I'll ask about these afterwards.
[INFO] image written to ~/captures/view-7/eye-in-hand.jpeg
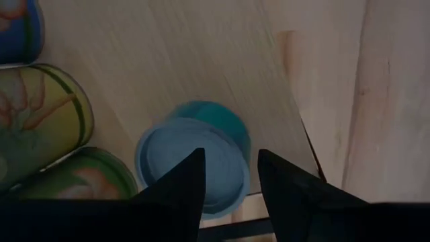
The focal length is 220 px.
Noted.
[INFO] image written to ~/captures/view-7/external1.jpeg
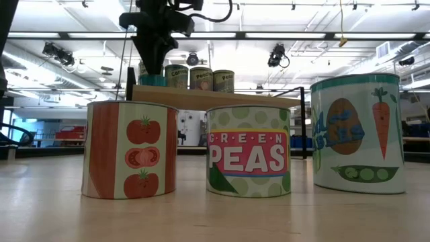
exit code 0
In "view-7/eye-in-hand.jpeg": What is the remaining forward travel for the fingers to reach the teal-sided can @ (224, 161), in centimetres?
~1.2 cm
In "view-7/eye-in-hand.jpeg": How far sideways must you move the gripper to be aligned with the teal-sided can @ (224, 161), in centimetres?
left: 0.6 cm
